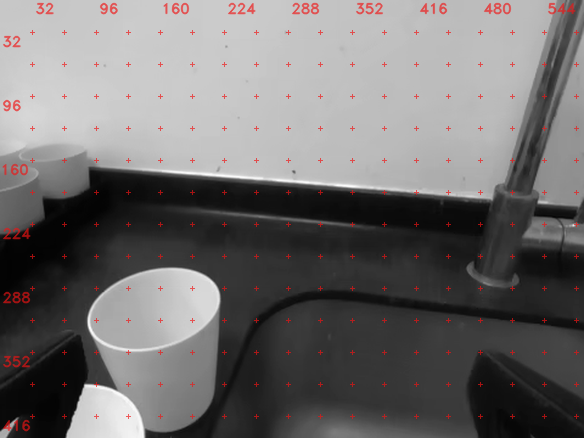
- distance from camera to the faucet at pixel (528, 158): 35.1 centimetres
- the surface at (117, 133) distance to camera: 52.1 centimetres
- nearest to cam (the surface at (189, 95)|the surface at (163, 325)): the surface at (163, 325)
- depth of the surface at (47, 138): 54.5 centimetres
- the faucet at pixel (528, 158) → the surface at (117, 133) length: 47.3 centimetres
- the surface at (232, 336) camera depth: 32.7 centimetres
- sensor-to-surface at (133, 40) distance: 46.6 centimetres
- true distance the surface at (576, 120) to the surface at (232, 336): 41.5 centimetres
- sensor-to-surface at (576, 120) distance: 43.0 centimetres
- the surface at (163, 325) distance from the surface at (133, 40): 35.8 centimetres
